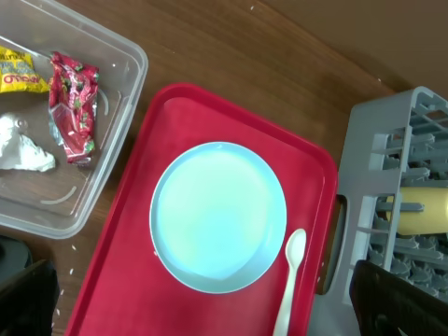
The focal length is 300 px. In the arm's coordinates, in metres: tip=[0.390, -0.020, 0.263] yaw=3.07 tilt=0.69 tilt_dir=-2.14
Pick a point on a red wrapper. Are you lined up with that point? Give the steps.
Red wrapper: pixel (74, 80)
Spot straight below the gripper: (118, 226)
Gap right in the image ≈ -0.057 m
Gap up in the image ≈ 0.158 m
Image right, in the arm's axes = (cos(yaw), sin(yaw)) = (cos(3.07), sin(3.07)) = (-0.997, 0.072)
Image up, in the arm's axes = (-sin(yaw), cos(yaw)) = (-0.072, -0.997)
Move = gap right · image right + gap up · image up = -0.057 · (-0.997, 0.072) + 0.158 · (-0.072, -0.997) = (0.045, -0.162) m
Target = tip + move = (0.390, -0.020) + (0.045, -0.162) = (0.435, -0.182) m
Length of the move = √(0.045² + (-0.162)²) = 0.168 m
Lined up (within 0.02 m)? 0.168 ≥ 0.02, so no
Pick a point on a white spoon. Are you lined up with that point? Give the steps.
White spoon: pixel (296, 243)
Spot straight below the gripper: (118, 226)
Gap right in the image ≈ 0.240 m
Gap up in the image ≈ -0.024 m
Image right, in the arm's axes = (cos(yaw), sin(yaw)) = (cos(3.07), sin(3.07)) = (-0.997, 0.072)
Image up, in the arm's axes = (-sin(yaw), cos(yaw)) = (-0.072, -0.997)
Move = gap right · image right + gap up · image up = 0.240 · (-0.997, 0.072) + (-0.024) · (-0.072, -0.997) = (-0.238, 0.041) m
Target = tip + move = (0.390, -0.020) + (-0.238, 0.041) = (0.152, 0.021) m
Length of the move = √((-0.238)² + 0.041²) = 0.242 m
Lined up (within 0.02 m)? 0.242 ≥ 0.02, so no
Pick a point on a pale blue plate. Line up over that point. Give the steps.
Pale blue plate: pixel (217, 206)
Spot straight below the gripper: (118, 226)
Gap right in the image ≈ 0.124 m
Gap up in the image ≈ 0.025 m
Image right, in the arm's axes = (cos(yaw), sin(yaw)) = (cos(3.07), sin(3.07)) = (-0.997, 0.072)
Image up, in the arm's axes = (-sin(yaw), cos(yaw)) = (-0.072, -0.997)
Move = gap right · image right + gap up · image up = 0.124 · (-0.997, 0.072) + 0.025 · (-0.072, -0.997) = (-0.125, -0.016) m
Target = tip + move = (0.390, -0.020) + (-0.125, -0.016) = (0.265, -0.036) m
Length of the move = √((-0.125)² + (-0.016)²) = 0.126 m
Lined up already (within 0.02 m)? 0.126 ≥ 0.02, so no
